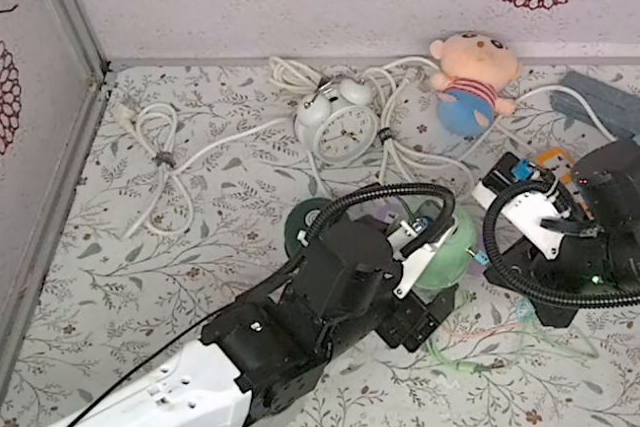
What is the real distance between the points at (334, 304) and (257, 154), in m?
0.561
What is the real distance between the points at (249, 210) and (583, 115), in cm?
52.0
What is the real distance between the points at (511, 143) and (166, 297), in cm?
53.8
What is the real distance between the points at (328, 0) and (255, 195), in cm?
33.6
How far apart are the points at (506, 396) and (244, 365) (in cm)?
43.3
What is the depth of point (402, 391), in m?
0.893
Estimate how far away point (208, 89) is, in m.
1.211
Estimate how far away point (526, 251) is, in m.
0.651
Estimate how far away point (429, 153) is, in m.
1.116
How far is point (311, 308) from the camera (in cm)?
59.2
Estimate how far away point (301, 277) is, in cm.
59.8
